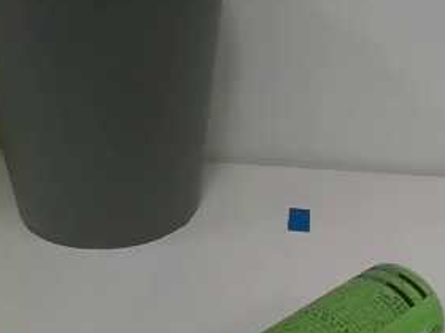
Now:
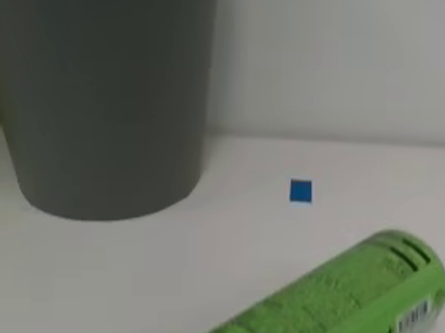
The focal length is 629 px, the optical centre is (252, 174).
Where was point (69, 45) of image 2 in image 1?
[70, 76]
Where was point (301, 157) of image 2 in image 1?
[299, 185]
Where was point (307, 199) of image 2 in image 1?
[305, 228]
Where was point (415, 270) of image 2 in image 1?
[411, 305]
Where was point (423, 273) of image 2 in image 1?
[419, 308]
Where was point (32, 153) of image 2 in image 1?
[32, 180]
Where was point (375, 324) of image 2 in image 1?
out of view
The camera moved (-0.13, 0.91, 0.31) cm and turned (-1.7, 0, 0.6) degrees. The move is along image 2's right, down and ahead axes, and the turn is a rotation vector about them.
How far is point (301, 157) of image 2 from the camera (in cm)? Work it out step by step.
Match in image 1: (299, 185)
Lens distortion: small
With the camera's turn undone = (299, 185) rotated by (1.7, 0, -0.6) degrees = (299, 166)
Parallax in y = 166 − 157 = 9 px, too small to triangulate
Depth by eye ≈ 60.1 cm
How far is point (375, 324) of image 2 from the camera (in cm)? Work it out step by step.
Match in image 1: out of view, so can't triangulate
Depth by eye ≈ 32.8 cm
